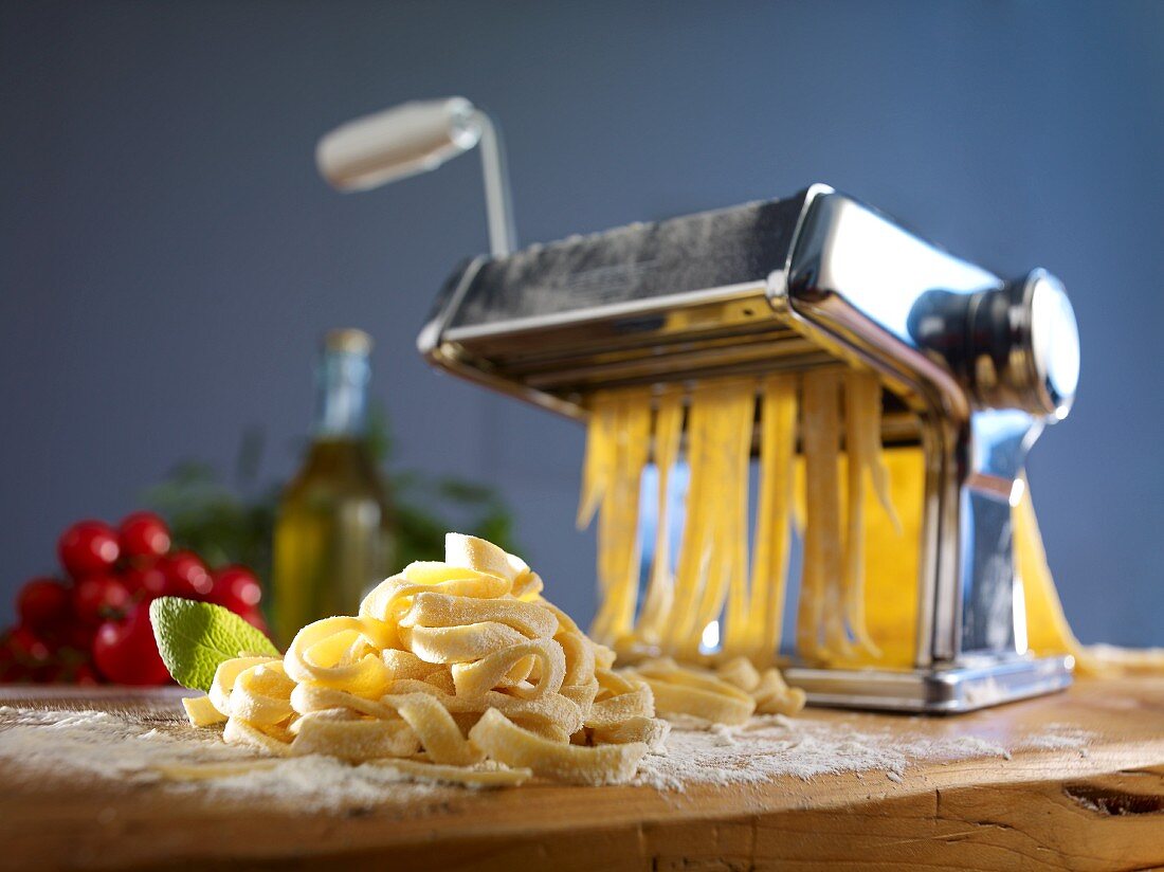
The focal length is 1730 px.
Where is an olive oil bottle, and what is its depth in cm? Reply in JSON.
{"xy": [333, 502], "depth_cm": 92.8}
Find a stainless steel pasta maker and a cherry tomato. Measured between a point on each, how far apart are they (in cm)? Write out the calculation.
Stainless steel pasta maker: pixel (759, 325), depth ≈ 57.6 cm
Cherry tomato: pixel (129, 651), depth ≈ 66.4 cm
Difference across the image ≈ 26.1 cm
Depth difference = 66.4 − 57.6 = 8.8 cm
Distance = √(difference across the image² + depth difference²) = √(26.1² + 8.8²) = 27.5 cm
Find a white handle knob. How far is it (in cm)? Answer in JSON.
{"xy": [397, 142], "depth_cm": 79.3}
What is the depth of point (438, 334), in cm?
63.1
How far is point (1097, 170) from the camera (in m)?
1.137
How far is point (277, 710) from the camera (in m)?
0.454
